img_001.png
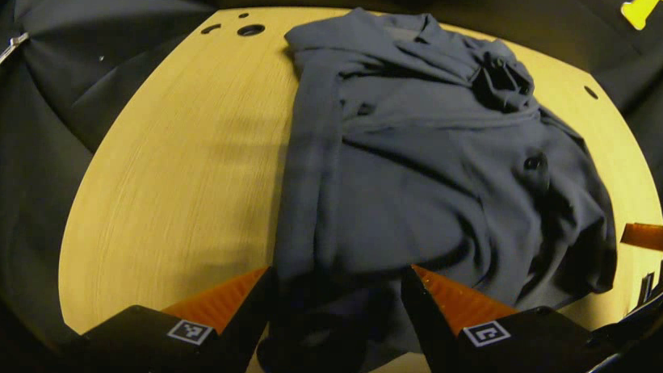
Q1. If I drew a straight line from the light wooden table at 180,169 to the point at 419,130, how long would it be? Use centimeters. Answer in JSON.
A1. {"estimate_cm": 25}

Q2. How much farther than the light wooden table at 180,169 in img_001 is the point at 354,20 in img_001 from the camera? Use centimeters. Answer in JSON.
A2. {"estimate_cm": 4}

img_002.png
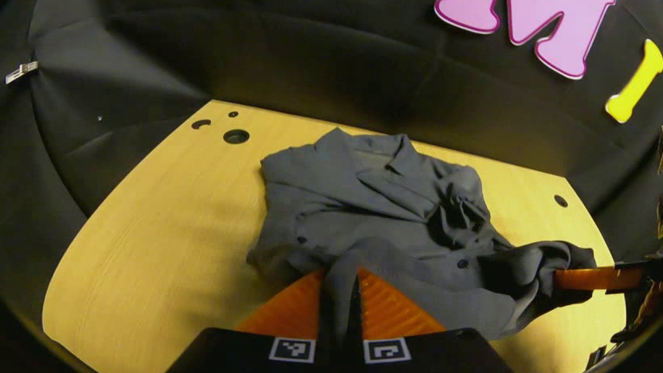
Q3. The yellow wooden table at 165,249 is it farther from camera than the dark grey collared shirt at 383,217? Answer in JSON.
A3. {"estimate": false}

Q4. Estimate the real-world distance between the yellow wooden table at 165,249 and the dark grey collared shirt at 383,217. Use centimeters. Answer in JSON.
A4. {"estimate_cm": 31}

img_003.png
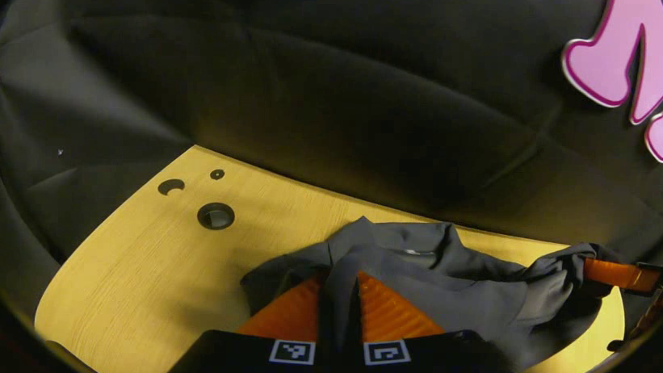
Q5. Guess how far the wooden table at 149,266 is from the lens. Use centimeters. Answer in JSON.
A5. {"estimate_cm": 24}

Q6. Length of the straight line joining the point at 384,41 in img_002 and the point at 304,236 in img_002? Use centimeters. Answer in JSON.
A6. {"estimate_cm": 36}

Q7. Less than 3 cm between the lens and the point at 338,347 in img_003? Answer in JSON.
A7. {"estimate": false}

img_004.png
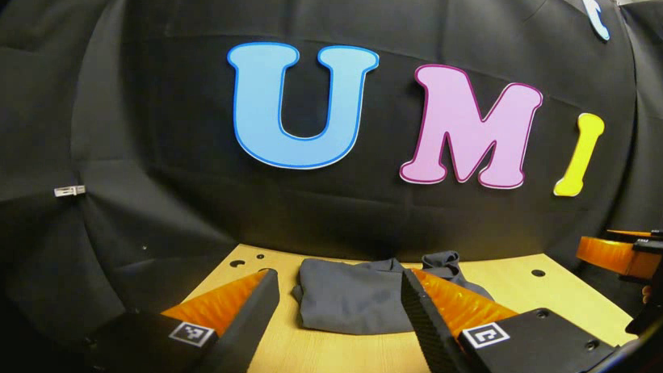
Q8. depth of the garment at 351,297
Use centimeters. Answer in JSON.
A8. {"estimate_cm": 54}

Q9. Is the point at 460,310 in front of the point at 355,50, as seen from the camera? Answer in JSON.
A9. {"estimate": true}

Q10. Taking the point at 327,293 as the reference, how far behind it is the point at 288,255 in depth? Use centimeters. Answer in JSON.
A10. {"estimate_cm": 24}

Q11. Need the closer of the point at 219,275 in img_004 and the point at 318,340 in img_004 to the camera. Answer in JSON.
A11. {"estimate": "point at 318,340 in img_004"}

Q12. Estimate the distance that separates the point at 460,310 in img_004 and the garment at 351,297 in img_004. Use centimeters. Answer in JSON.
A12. {"estimate_cm": 49}

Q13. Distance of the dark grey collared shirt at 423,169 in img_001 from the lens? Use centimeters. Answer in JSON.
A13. {"estimate_cm": 23}

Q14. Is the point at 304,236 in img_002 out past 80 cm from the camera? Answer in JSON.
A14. {"estimate": false}

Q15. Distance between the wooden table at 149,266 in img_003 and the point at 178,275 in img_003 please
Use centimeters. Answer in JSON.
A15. {"estimate_cm": 4}

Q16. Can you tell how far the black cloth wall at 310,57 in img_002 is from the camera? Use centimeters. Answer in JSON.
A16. {"estimate_cm": 41}

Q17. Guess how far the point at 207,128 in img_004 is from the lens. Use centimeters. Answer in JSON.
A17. {"estimate_cm": 57}

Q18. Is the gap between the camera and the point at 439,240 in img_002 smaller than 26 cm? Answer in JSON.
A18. {"estimate": false}

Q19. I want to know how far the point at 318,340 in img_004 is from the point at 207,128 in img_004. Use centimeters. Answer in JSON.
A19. {"estimate_cm": 59}

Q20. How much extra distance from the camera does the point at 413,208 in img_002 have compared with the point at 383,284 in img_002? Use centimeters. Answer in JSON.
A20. {"estimate_cm": 26}

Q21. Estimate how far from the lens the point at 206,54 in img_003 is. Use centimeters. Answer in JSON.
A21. {"estimate_cm": 23}

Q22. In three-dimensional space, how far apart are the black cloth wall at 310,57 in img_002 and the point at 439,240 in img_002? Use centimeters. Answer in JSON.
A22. {"estimate_cm": 41}

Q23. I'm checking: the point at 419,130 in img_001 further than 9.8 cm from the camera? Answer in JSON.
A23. {"estimate": true}

